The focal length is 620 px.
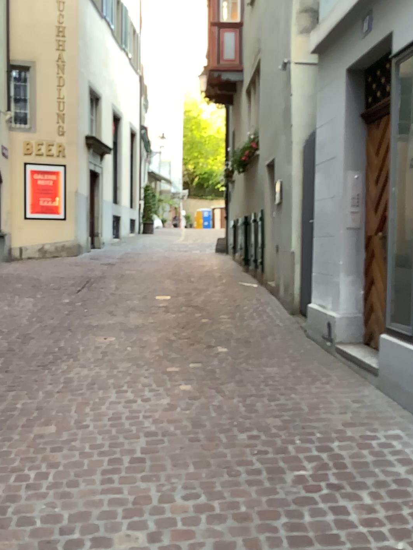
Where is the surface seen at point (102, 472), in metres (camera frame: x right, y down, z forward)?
(-0.51, 0.97, 3.05)

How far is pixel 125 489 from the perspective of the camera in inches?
113

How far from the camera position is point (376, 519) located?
2.57 m

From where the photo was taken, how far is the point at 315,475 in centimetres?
298

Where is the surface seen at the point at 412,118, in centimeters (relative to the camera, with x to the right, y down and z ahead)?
(129, -98, 390)

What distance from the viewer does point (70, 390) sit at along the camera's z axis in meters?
4.35

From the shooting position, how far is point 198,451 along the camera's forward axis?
3288mm

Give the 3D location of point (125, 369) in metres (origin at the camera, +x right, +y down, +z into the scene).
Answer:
(-0.64, 0.75, 4.88)

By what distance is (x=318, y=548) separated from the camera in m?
2.37

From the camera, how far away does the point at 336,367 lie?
16.2 ft

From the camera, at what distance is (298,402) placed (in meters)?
4.05

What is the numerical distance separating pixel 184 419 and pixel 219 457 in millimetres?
606

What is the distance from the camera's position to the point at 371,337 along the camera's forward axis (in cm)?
488
